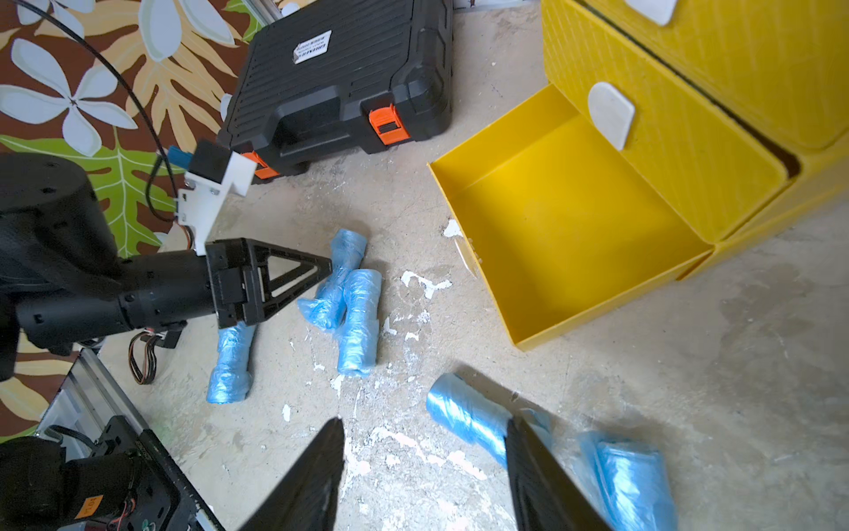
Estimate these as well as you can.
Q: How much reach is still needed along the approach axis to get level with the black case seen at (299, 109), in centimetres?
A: About 39.2 cm along the axis.
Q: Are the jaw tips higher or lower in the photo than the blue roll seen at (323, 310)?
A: In the photo, the jaw tips appear lower than the blue roll seen at (323, 310).
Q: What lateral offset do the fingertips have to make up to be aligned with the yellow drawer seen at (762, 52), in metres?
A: My estimate is 0.124 m to the right.
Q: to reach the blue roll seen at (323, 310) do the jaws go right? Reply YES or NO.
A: NO
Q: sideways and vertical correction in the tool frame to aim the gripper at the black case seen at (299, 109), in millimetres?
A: The gripper should go 174 mm to the left and 83 mm up.
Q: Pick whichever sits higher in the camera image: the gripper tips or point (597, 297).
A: In the camera image, point (597, 297) appears higher than the gripper tips.
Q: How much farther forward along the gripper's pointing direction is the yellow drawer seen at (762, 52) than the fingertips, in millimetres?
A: 69 mm or so.
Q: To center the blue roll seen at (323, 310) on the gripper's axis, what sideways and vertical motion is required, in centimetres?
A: To line the gripper up with the blue roll seen at (323, 310) in its own frame, it should move 11.3 cm to the left and 10.2 cm down.
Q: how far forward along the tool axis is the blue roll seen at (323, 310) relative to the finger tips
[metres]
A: About 0.210 m.
